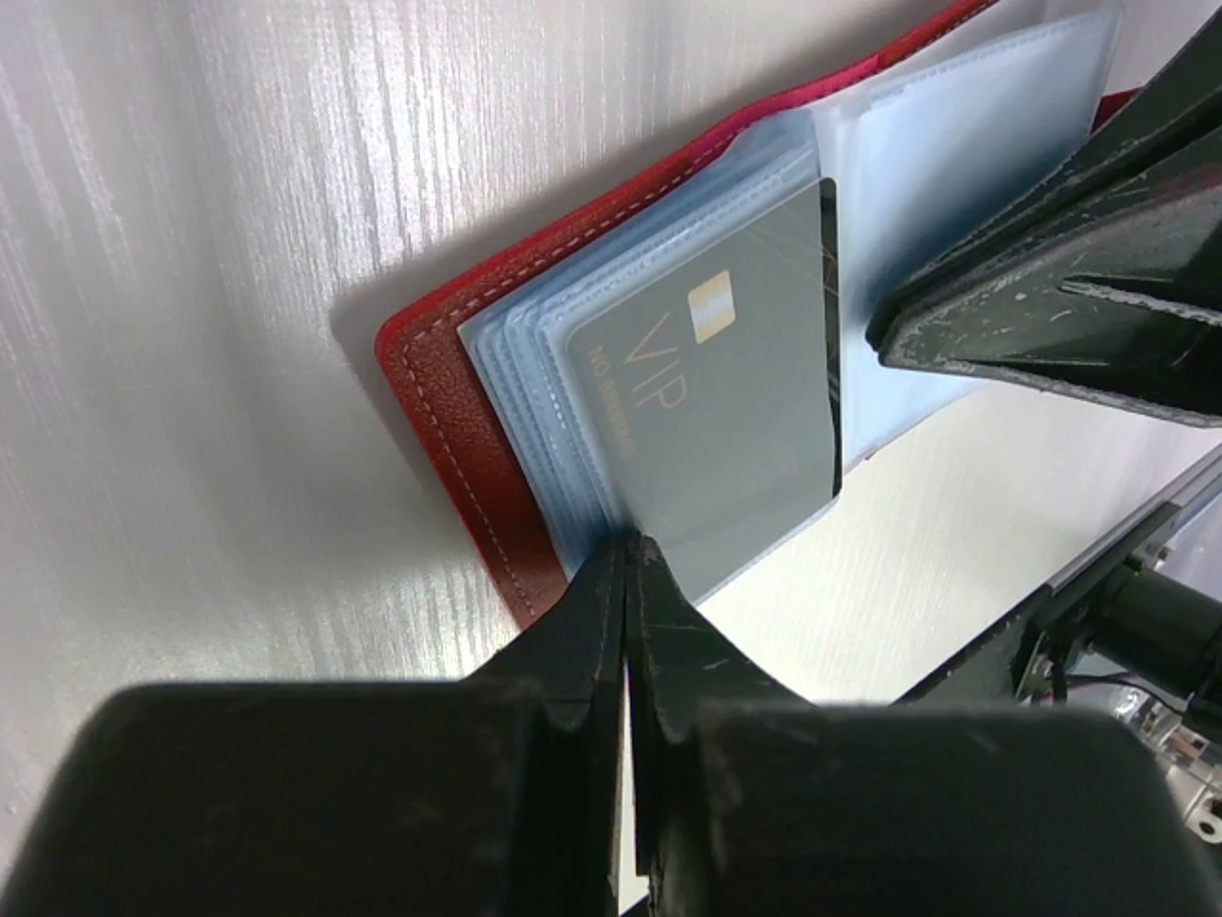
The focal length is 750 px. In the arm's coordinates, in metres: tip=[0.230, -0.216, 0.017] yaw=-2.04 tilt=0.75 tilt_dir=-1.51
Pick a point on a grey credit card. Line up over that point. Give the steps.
Grey credit card: pixel (707, 373)
Where the gripper would land: (598, 534)
Error right in the picture ≈ 0.015 m
Error up in the picture ≈ 0.038 m
Picture right, in the arm's axes = (cos(yaw), sin(yaw)) = (cos(-2.04), sin(-2.04)) = (-0.452, -0.892)
Picture up, in the arm's axes = (-sin(yaw), cos(yaw)) = (0.892, -0.452)
Move = error right × picture right + error up × picture up = 0.015 × (-0.452, -0.892) + 0.038 × (0.892, -0.452) = (0.027, -0.031) m
Target = tip + move = (0.230, -0.216) + (0.027, -0.031) = (0.257, -0.247) m
Length of the move = √(0.027² + (-0.031)²) = 0.041 m
Lined up to begin with (within 0.02 m)? 0.041 ≥ 0.02, so no
